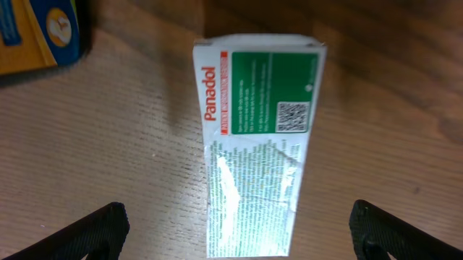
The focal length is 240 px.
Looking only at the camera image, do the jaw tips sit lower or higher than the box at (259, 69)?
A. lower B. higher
A. lower
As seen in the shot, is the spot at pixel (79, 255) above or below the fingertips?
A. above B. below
B. below
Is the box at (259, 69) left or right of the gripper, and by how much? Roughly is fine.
Right 11 millimeters
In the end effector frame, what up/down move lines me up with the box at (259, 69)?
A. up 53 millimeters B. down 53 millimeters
A. up 53 millimeters
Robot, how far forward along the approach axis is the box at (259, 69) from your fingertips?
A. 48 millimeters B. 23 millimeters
B. 23 millimeters
